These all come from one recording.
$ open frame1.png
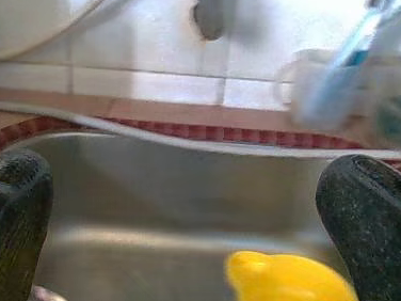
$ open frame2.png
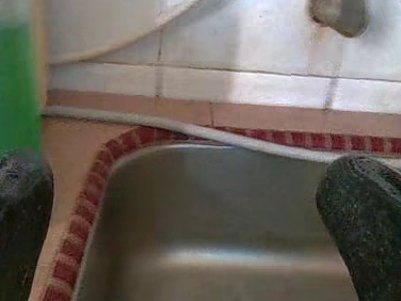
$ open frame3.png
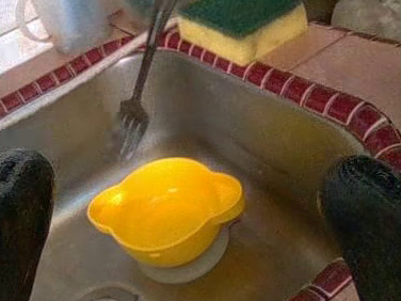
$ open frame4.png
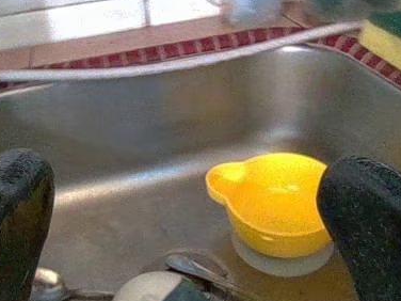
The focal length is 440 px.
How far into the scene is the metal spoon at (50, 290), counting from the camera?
35.7 centimetres.

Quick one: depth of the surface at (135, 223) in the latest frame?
44.2 centimetres.

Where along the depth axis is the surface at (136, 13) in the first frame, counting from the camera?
48.2 centimetres.

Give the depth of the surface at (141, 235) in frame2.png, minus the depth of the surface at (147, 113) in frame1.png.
-8.8 centimetres.

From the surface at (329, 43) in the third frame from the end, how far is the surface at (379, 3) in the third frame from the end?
5.7 centimetres.

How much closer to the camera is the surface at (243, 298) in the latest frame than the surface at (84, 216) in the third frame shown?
8.3 centimetres.

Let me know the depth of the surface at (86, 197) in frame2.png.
30.6 centimetres.

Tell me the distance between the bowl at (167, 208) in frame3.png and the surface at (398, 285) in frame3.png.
34.7 centimetres.

